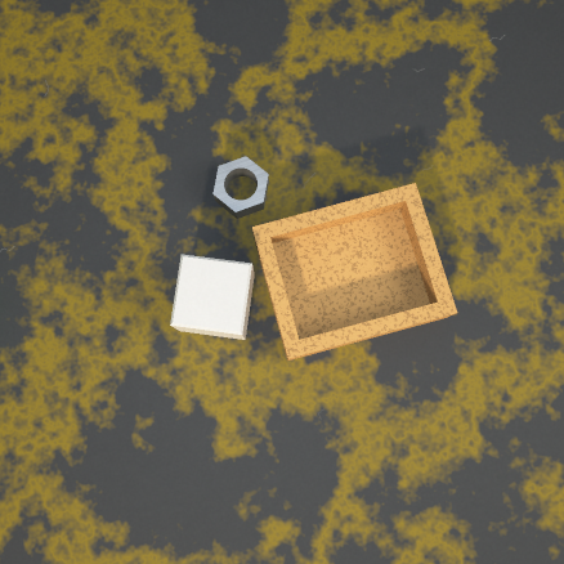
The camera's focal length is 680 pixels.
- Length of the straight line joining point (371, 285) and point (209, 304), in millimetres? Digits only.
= 83
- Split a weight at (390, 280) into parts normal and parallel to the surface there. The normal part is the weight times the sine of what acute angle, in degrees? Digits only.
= 90
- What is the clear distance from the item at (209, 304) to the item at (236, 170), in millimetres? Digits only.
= 28
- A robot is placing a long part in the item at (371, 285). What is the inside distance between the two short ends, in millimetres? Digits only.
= 67
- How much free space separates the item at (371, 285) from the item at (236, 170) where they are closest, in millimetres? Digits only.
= 12
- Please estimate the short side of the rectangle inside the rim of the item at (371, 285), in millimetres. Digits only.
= 51
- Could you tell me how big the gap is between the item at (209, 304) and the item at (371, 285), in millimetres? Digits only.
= 5
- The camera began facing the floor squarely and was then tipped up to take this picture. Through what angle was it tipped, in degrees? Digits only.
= 9
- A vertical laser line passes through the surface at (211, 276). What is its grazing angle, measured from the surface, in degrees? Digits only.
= 90
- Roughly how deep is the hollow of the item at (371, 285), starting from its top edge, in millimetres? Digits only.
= 15
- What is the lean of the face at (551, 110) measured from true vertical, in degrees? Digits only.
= 90
